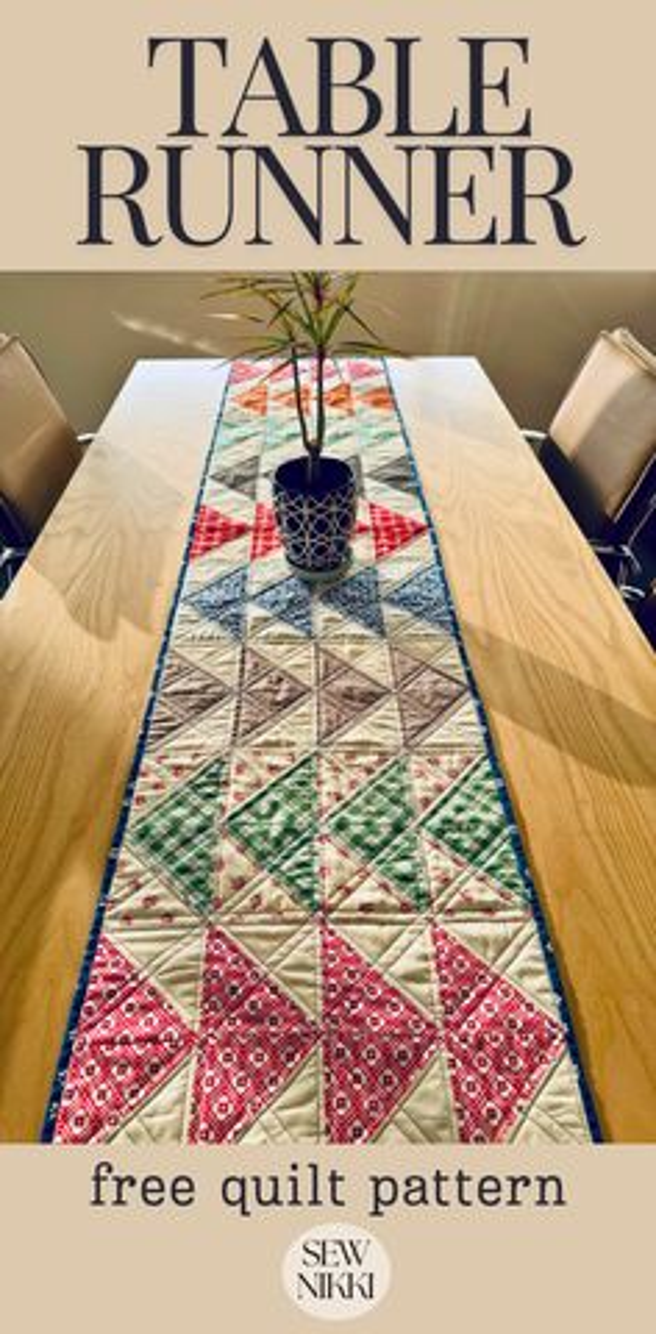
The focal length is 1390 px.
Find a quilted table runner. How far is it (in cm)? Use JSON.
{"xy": [318, 846], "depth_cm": 158.8}
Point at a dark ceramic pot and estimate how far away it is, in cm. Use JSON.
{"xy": [315, 515], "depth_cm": 195.7}
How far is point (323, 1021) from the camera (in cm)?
142.6
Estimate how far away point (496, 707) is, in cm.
175.6
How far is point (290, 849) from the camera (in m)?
1.584
